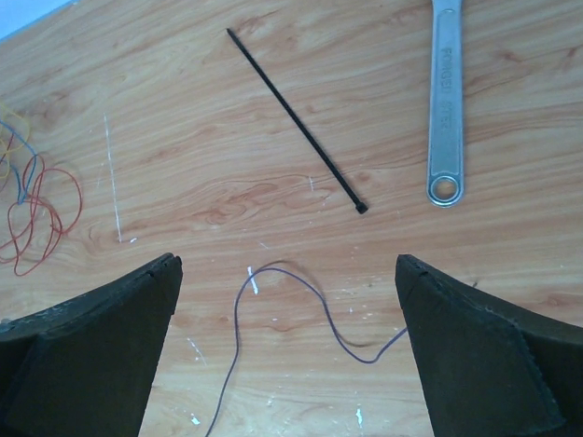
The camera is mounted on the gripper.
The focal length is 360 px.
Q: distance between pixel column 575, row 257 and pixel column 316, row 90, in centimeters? 24.0
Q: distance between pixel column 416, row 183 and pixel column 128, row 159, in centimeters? 32.0
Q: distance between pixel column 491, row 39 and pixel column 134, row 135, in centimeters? 36.9
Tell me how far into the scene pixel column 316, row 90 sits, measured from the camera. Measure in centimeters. 33.4
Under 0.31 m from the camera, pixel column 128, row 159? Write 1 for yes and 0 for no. 0
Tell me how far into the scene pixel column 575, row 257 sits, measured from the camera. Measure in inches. 9.6
